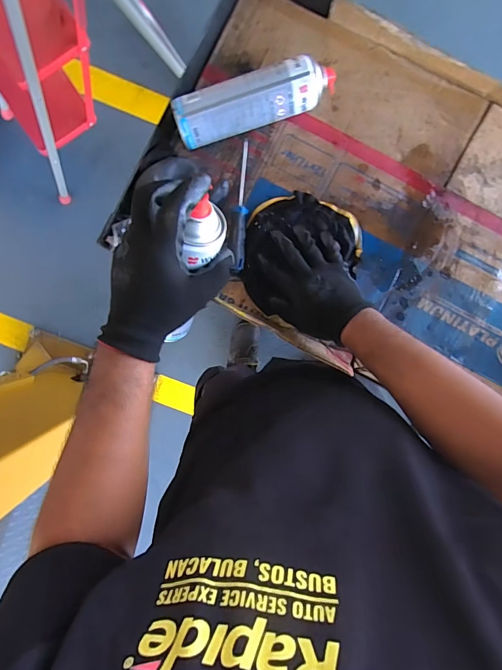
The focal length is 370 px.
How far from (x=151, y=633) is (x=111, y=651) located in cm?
1.8

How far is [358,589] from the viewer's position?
18.4cm

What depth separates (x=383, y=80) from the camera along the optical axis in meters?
0.549

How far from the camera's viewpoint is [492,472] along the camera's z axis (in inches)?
12.51

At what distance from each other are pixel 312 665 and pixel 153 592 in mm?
85

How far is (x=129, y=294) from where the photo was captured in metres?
0.337

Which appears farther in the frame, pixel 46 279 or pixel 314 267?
pixel 46 279

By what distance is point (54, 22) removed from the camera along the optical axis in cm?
93.1

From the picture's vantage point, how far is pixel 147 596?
18.8 centimetres

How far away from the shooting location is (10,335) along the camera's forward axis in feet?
4.784

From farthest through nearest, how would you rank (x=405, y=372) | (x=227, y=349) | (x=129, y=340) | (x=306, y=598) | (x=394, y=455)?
(x=227, y=349), (x=405, y=372), (x=129, y=340), (x=394, y=455), (x=306, y=598)

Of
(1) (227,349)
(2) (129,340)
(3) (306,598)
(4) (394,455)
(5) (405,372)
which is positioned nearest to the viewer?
(3) (306,598)

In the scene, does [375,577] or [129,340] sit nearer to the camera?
[375,577]

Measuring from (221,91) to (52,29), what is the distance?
77.0cm

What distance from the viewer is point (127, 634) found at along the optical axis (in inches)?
6.71

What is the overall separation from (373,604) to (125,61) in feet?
5.704

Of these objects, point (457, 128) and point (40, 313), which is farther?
point (40, 313)

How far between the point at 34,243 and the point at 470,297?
159.9 centimetres

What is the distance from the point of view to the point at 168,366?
56.36 inches

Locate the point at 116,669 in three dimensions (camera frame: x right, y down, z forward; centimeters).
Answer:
(-5.7, 14.2, 15.7)

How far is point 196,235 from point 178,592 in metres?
0.276

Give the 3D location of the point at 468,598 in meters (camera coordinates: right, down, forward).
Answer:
(0.106, 0.129, 0.181)

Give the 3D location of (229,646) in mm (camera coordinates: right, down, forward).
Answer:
(-9, 135, 161)
